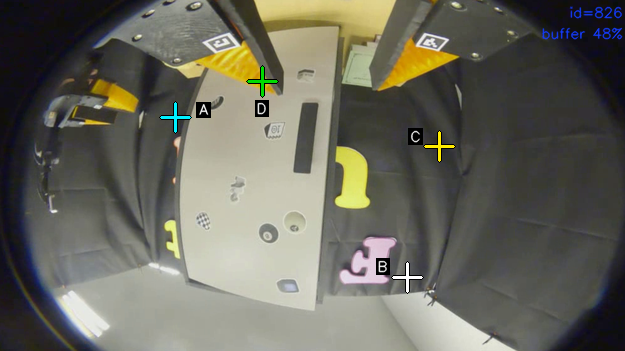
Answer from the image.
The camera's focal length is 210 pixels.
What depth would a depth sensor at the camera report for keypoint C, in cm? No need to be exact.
89

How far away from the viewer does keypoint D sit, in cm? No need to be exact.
13

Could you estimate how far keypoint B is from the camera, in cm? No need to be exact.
96

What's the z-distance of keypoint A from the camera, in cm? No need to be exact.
92

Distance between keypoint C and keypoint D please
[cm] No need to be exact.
104

